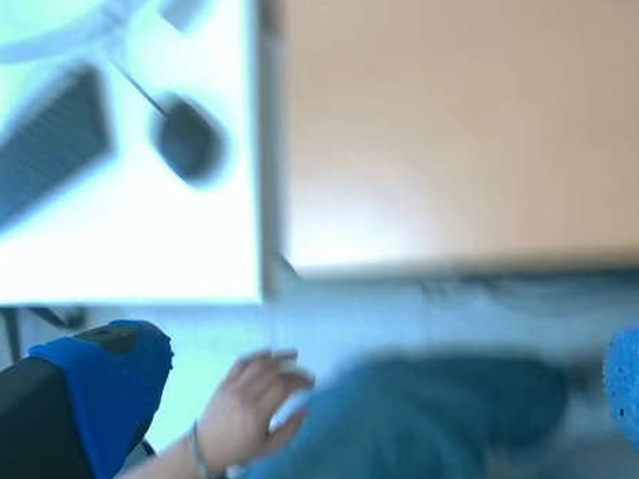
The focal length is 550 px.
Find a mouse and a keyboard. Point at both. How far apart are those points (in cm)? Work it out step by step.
Mouse: pixel (187, 136), depth ≈ 53.2 cm
Keyboard: pixel (62, 133), depth ≈ 66.7 cm
Difference in the image plane ≈ 19.6 cm
Depth difference = 66.7 − 53.2 = 13.5 cm
Straight-line distance = √(difference in the image plane² + depth difference²) = √(19.6² + 13.5²) = 23.8 cm
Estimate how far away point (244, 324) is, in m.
1.49
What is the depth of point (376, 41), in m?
0.44
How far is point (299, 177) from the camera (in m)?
0.49
